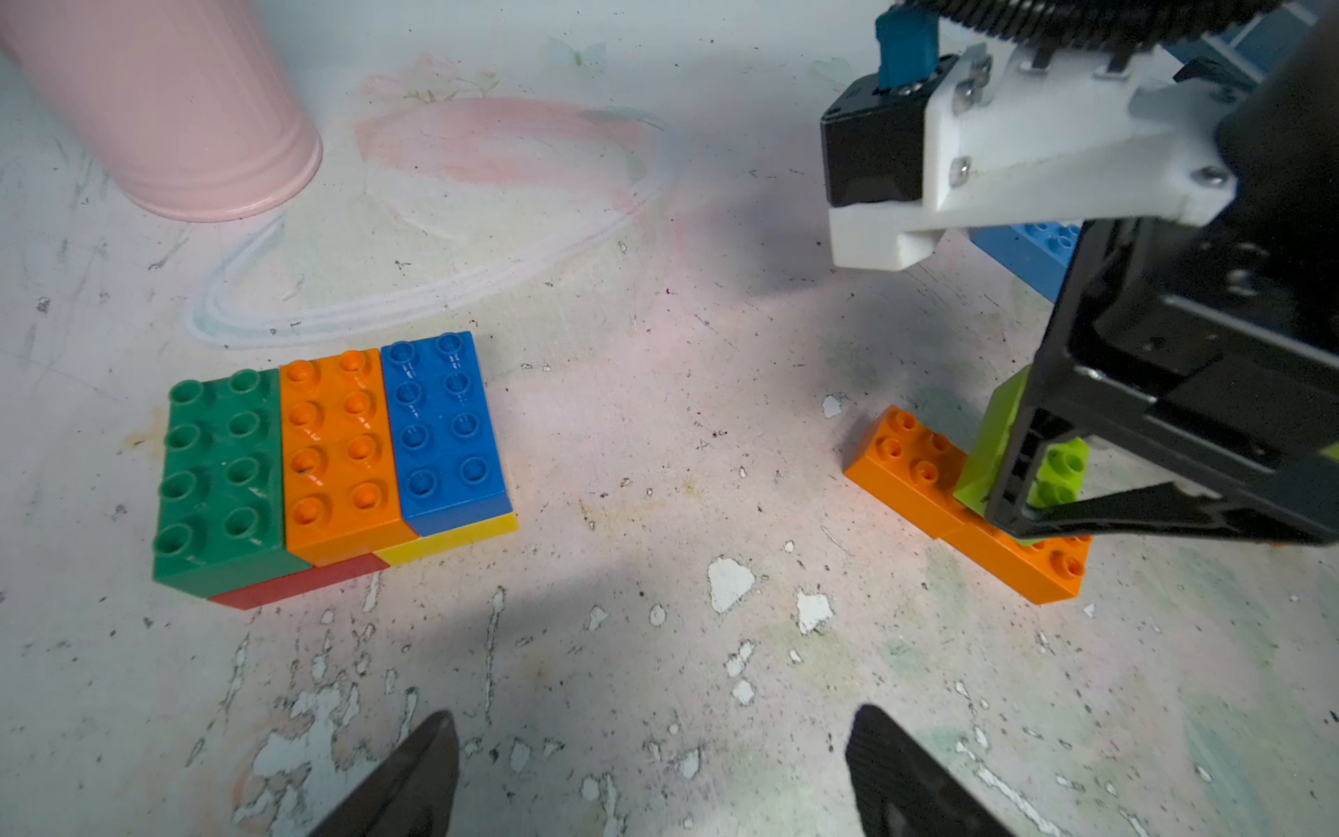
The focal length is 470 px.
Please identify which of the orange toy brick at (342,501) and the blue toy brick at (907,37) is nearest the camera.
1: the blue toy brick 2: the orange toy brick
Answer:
1: the blue toy brick
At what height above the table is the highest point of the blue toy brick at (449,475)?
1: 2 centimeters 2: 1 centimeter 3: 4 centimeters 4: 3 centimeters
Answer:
3: 4 centimeters
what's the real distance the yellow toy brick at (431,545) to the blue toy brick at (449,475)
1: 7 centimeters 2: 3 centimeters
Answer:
2: 3 centimeters
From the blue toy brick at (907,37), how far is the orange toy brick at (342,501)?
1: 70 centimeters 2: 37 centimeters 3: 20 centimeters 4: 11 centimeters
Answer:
3: 20 centimeters
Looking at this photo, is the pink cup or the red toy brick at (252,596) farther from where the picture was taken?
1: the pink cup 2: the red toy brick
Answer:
1: the pink cup
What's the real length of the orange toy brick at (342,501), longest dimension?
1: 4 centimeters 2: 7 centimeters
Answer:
2: 7 centimeters
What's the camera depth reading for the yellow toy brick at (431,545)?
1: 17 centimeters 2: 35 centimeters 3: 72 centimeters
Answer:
1: 17 centimeters
